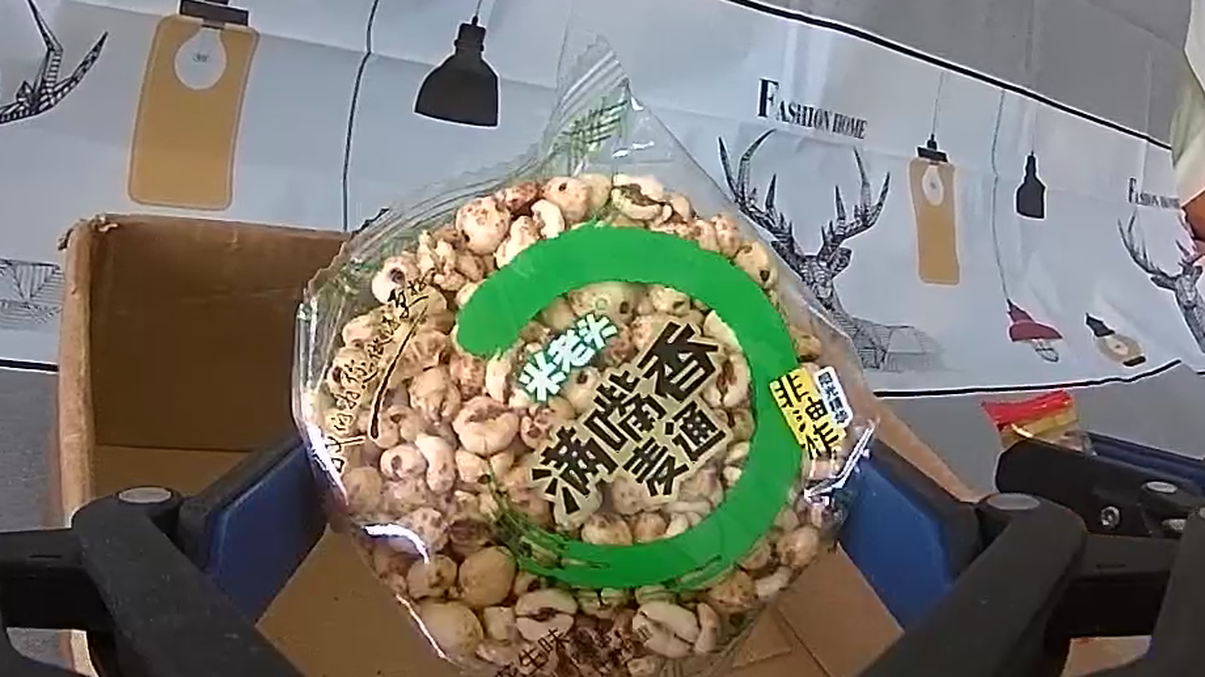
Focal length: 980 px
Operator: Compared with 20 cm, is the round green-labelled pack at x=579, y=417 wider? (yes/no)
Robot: No.
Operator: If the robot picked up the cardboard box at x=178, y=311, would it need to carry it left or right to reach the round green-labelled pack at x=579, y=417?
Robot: Right.
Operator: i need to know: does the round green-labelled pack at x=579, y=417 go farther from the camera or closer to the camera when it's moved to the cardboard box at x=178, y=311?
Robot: Farther.
